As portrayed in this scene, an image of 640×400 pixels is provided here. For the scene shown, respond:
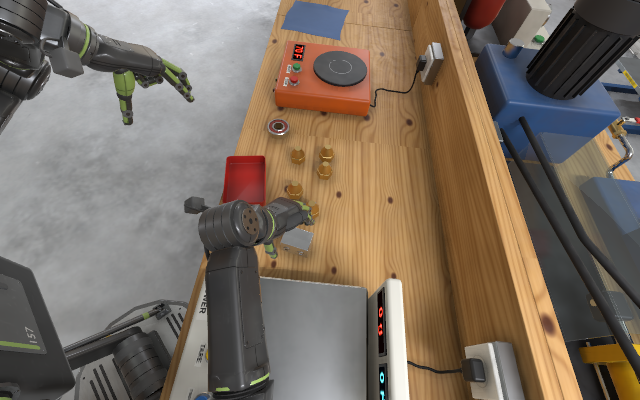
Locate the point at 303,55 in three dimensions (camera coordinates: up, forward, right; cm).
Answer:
(52.1, 105.6, -5.9)

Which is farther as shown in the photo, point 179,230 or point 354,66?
point 179,230

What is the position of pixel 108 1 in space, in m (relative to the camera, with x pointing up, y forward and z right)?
(1.938, 2.860, -2.065)

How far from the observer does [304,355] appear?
0.55m

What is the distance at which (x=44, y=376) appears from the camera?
0.47m

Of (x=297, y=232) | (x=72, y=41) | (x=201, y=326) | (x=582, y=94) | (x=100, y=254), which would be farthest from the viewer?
(x=100, y=254)

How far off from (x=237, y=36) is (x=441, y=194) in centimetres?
265.0

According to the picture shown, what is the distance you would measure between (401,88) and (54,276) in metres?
1.90

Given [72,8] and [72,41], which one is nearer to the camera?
[72,41]

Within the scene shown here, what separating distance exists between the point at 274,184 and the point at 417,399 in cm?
61.2

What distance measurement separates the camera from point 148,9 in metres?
2.84

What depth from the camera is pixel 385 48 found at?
1.25 m

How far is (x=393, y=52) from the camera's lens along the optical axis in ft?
4.06

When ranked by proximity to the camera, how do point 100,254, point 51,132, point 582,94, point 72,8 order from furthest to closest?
point 72,8 > point 51,132 > point 100,254 > point 582,94

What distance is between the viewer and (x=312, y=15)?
1340 millimetres

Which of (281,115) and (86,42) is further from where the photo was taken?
(281,115)

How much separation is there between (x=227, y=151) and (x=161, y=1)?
6.956ft

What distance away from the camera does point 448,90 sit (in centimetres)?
87.0

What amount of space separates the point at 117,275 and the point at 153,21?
8.028ft

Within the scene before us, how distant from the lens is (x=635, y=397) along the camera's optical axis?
0.54m

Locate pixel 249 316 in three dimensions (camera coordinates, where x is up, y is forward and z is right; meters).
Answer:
(-0.145, 0.363, -0.087)

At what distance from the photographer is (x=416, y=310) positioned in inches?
27.21

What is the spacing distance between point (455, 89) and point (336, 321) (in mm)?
696
